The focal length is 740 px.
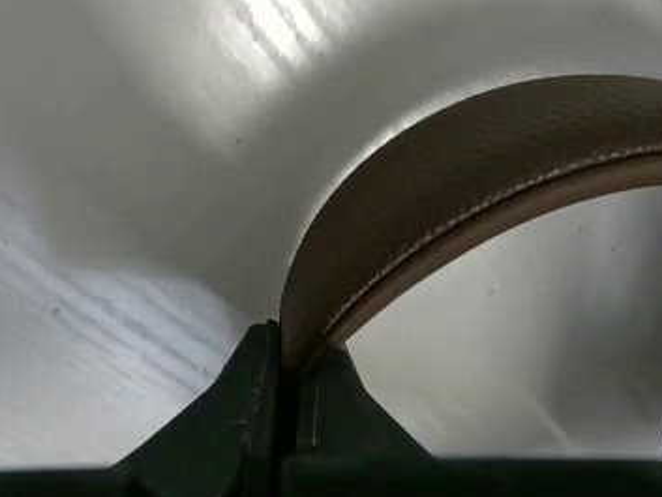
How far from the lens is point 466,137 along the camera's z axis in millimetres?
110

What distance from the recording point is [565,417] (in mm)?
206

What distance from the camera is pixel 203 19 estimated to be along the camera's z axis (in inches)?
4.91

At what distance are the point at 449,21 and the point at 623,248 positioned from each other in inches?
3.07

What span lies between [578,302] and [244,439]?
0.399 feet

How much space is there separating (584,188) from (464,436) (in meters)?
0.109

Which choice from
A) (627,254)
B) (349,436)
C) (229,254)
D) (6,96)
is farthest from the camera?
(627,254)

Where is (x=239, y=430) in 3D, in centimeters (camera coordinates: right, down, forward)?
(-1.1, 2.3, 9.1)

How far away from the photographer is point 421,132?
117 mm

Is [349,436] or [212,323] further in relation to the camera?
[212,323]

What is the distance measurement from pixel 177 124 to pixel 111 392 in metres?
0.062

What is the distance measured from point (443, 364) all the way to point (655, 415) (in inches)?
3.20

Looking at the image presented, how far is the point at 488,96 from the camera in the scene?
117 millimetres

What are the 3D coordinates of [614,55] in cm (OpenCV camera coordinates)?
(5.9, -4.0, 15.2)

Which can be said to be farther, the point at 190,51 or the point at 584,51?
the point at 584,51

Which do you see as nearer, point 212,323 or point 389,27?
point 389,27

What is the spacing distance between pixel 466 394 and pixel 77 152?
0.372 feet

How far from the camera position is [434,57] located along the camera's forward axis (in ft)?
0.461

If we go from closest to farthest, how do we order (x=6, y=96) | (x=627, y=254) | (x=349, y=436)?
(x=349, y=436)
(x=6, y=96)
(x=627, y=254)

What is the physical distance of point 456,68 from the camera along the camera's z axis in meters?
0.143

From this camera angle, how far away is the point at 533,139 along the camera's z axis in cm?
10.6

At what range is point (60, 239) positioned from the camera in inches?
5.38

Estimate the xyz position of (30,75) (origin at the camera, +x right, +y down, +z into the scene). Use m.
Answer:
(-0.050, -0.029, 0.121)
